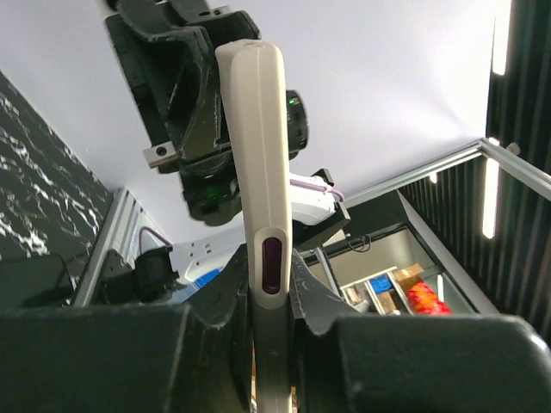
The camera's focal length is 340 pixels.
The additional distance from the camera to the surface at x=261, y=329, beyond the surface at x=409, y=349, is 0.062 m.
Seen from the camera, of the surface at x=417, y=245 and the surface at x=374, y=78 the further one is the surface at x=417, y=245.
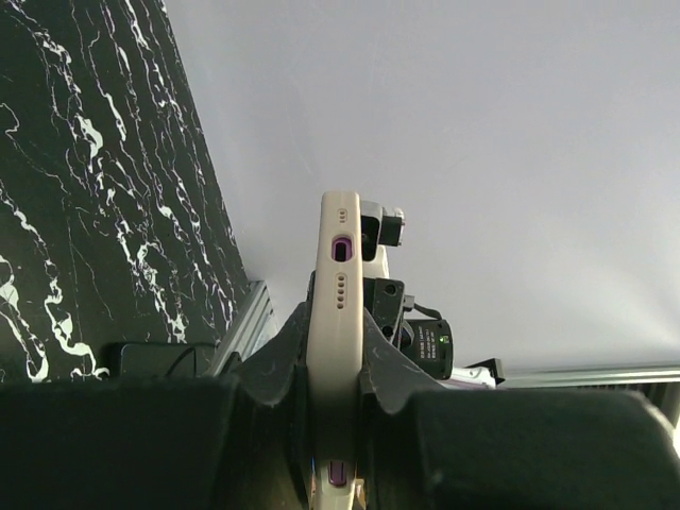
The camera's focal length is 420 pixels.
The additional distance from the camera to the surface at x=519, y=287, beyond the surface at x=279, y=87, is 0.135 m.
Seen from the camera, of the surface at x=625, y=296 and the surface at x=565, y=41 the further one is the surface at x=625, y=296.
